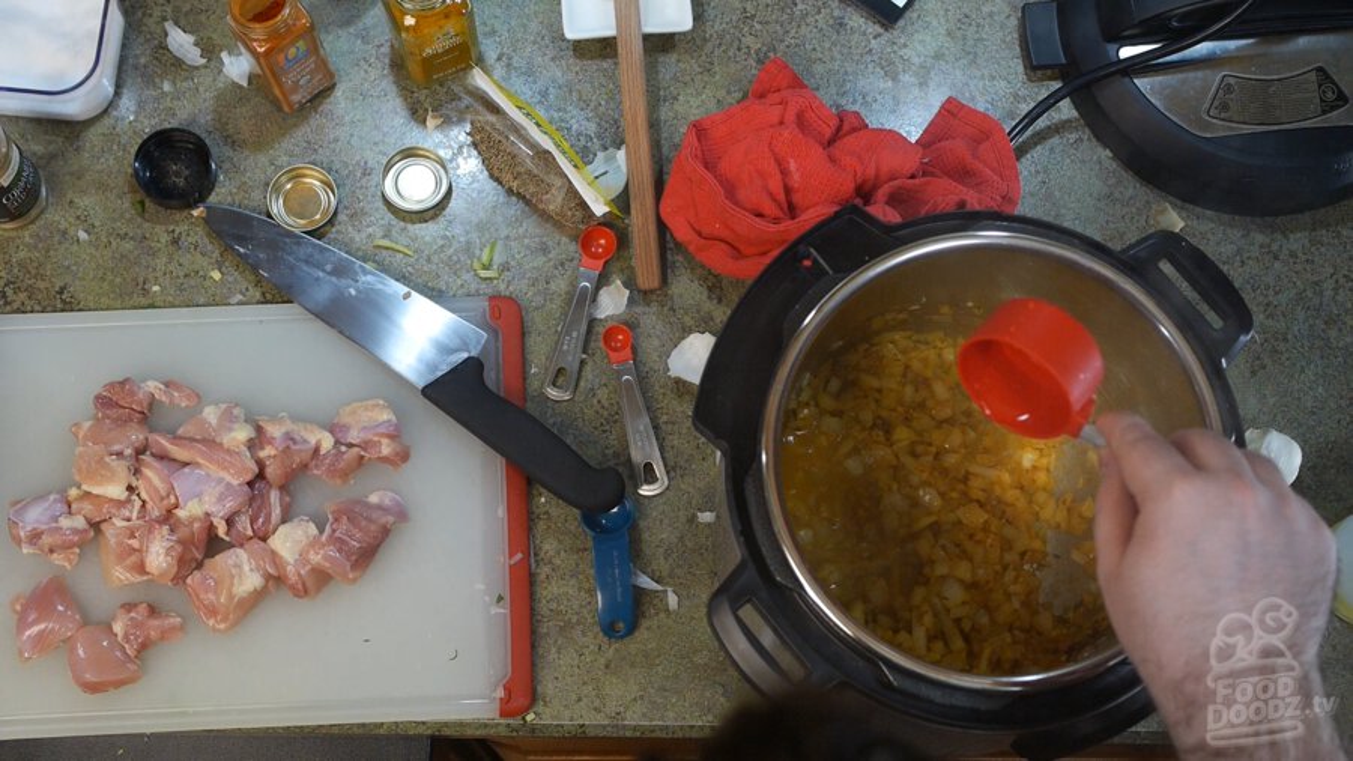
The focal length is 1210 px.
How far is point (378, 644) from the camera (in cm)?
78.4
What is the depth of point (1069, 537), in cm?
70.0
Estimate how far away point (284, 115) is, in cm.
85.7
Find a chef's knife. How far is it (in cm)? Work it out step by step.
Pixel: (415, 348)
Edges: (211, 203), (617, 504)
Size in the image = √((617 - 211)² + (504 - 203)²) = 505 px
True size ≈ 33.0 cm
Depth = focal length · true size / size in the image = 1210 · 33.0 / 505 = 79.1 cm
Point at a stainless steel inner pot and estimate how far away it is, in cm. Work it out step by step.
Pixel: (994, 281)
Edges: (782, 539), (1129, 277)
Size in the image = √((1129 - 782)² + (539 - 277)²) = 435 px
True size ≈ 23.4 cm
Depth = focal length · true size / size in the image = 1210 · 23.4 / 435 = 65.1 cm
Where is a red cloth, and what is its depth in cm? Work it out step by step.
Pixel: (821, 170)
Edges: (665, 191), (1013, 152)
Size in the image = √((1013 - 665)² + (191 - 152)²) = 350 px
True size ≈ 22.7 cm
Depth = focal length · true size / size in the image = 1210 · 22.7 / 350 = 78.5 cm
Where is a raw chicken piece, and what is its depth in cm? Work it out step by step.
Pixel: (206, 456)
Edges: (151, 439), (257, 471)
Size in the image = √((257 - 151)² + (471 - 439)²) = 111 px
True size ≈ 7.1 cm
Depth = focal length · true size / size in the image = 1210 · 7.1 / 111 = 77.4 cm
